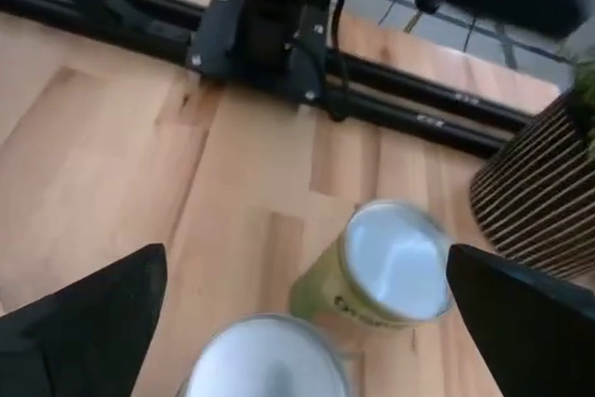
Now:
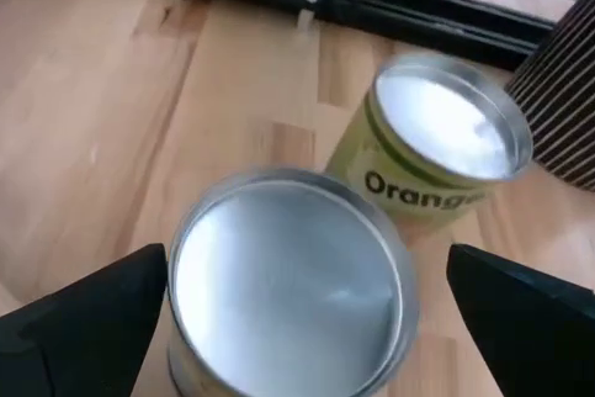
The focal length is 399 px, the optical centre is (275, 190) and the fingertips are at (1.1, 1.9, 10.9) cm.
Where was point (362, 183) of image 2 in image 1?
[332, 302]
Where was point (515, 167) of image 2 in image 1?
[442, 310]
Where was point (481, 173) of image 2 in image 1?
[414, 314]
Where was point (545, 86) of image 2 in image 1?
[504, 190]
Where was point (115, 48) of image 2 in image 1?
[139, 137]
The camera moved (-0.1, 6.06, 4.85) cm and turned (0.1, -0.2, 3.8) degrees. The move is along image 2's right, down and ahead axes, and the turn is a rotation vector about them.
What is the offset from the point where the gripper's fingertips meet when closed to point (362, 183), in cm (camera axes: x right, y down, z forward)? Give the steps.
Match in image 1: (332, 302)
Lens distortion: small
Without the rotation = (332, 302) rotated by (-0.1, 0.2, -3.8) degrees = (341, 299)
Parallax in y = 299 - 183 = 116 px
Pixels from centre = 299 - 190 = 109 px
Depth = (focal length * move down - pixels from centre * move ahead) / parallax = (399 * 6.06 - 109 * 4.85) / 116 = (2417.94 - 528.65) / 116 = 1889.29 / 116 = 16.3 cm
Right of the camera = (x - centre x) * depth / focal length = (362 - 275) * 16.3 / 399 = 3.6 cm
Down from the camera = (y - centre y) * depth / focal length = (183 - 190) * 16.3 / 399 = -0.3 cm
From the fingertips = (right, down, depth) - fingertips = (3.6, -0.3, 16.3) - (1.1, 1.9, 10.9) = (2.5, -2.2, 5.4) cm
If I closed now, would that point be between the fingertips? no
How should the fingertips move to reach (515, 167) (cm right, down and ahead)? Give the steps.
Match in image 1: (442, 310)
Lens distortion: small
Without the rotation = (442, 310) rotated by (-0.1, 0.2, -3.8) degrees = (451, 300)
Parallax in y = 300 - 167 = 133 px
Pixels from centre = 300 - 190 = 110 px
Depth = (focal length * move down - pixels from centre * move ahead) / parallax = (399 * 6.06 - 110 * 4.85) / 133 = (2417.94 - 533.5) / 133 = 1884.44 / 133 = 14.2 cm
Right of the camera = (x - centre x) * depth / focal length = (515 - 275) * 14.2 / 399 = 8.5 cm
Down from the camera = (y - centre y) * depth / focal length = (167 - 190) * 14.2 / 399 = -0.8 cm
From the fingertips = (right, down, depth) - fingertips = (8.5, -0.8, 14.2) - (1.1, 1.9, 10.9) = (7.4, -2.7, 3.3) cm
If I closed now, would that point be between the fingertips? no
